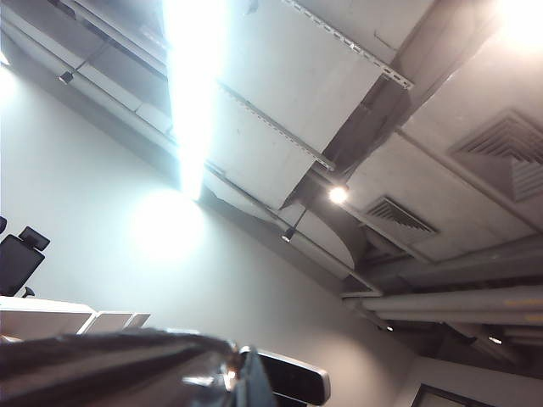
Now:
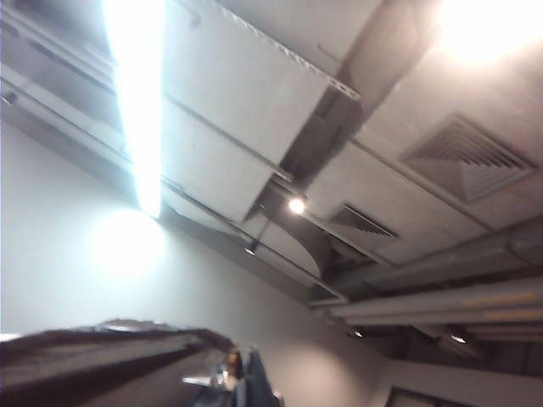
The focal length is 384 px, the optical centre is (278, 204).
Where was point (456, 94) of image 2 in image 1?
[514, 87]
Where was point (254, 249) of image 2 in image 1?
[290, 237]
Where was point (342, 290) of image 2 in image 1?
[376, 283]
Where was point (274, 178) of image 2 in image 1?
[315, 166]
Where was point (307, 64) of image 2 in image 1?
[362, 52]
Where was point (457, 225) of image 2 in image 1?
[503, 224]
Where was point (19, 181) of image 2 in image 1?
[72, 159]
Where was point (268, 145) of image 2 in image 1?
[312, 133]
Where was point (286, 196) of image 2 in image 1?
[325, 185]
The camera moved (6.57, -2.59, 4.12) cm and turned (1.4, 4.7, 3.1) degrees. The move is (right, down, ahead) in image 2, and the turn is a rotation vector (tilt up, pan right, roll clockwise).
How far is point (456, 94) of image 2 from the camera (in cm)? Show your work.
Same point in image 1: (514, 87)
Lens distortion: small
Without the rotation = (514, 87) rotated by (-1.4, -4.7, -3.1) degrees = (465, 91)
Parallax in x = 465 - 456 = 9 px, too small to triangulate
Depth: about 210.2 cm
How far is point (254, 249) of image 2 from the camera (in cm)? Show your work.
Same point in image 1: (290, 237)
Lens distortion: small
Without the rotation = (290, 237) rotated by (-1.4, -4.7, -3.1) degrees = (261, 247)
Parallax in x = 261 - 254 = 7 px, too small to triangulate
Depth: about 413.5 cm
